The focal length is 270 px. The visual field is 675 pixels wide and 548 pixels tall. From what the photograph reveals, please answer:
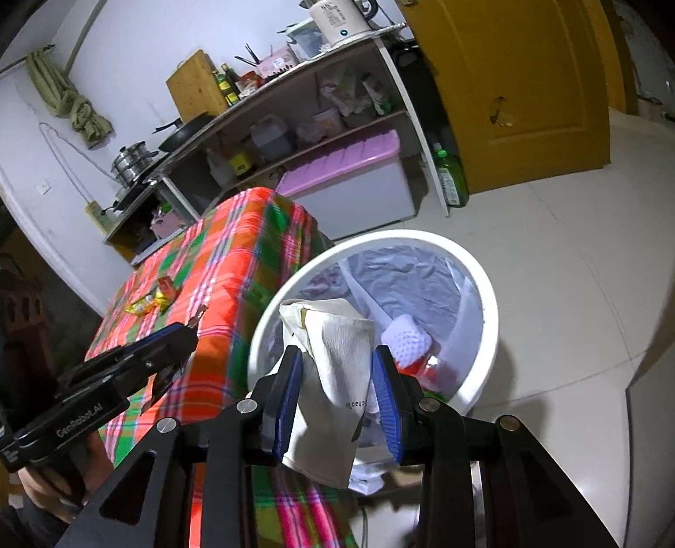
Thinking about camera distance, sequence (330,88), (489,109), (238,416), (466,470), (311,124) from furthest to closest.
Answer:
(311,124)
(330,88)
(489,109)
(238,416)
(466,470)

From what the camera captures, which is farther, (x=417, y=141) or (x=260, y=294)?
(x=417, y=141)

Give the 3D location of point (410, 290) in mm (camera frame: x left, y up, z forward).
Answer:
(-93, -20, 340)

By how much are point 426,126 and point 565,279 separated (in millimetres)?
749

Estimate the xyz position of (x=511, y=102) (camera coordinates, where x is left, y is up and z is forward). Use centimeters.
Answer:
(-63.5, 64.0, 69.4)

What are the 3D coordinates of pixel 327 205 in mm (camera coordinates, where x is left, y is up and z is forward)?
(41, 274, 1059)

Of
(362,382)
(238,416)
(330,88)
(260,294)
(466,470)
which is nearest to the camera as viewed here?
(466,470)

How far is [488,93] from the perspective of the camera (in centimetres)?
69.7

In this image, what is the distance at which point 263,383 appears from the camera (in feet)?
0.297

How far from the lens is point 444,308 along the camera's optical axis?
0.320m

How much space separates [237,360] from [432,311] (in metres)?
0.249

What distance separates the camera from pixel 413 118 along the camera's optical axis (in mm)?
743

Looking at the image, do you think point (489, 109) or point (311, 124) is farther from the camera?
point (311, 124)

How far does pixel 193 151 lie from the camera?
1.179 metres

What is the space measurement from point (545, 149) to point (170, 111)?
1878 mm

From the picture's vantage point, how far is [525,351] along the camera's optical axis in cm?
54.2

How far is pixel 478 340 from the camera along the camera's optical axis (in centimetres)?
20.5

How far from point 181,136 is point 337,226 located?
831 millimetres

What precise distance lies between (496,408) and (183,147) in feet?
4.261

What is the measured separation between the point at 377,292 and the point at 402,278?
0.138 feet

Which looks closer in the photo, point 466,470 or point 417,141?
point 466,470

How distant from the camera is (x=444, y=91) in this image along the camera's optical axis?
2.399 ft

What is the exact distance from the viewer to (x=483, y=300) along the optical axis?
188 mm
